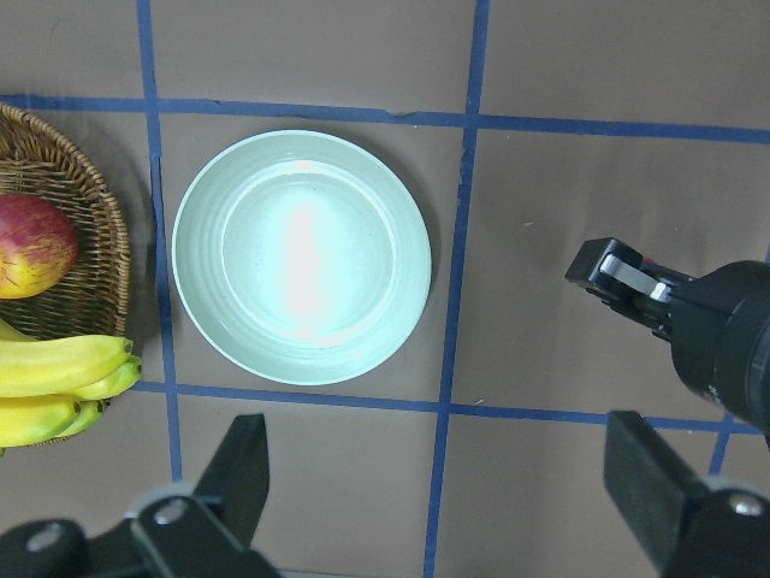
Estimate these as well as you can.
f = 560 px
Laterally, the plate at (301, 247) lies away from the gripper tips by 0.090 meters to the left.
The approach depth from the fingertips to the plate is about 0.285 meters.
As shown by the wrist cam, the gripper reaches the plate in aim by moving up.
